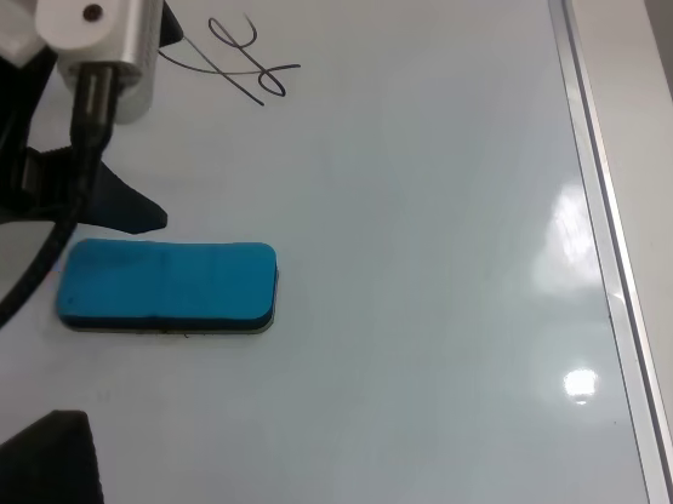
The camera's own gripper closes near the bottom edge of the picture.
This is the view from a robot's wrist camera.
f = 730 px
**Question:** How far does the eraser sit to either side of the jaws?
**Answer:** 116 mm to the left

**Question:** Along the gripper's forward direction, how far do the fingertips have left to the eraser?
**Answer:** 252 mm

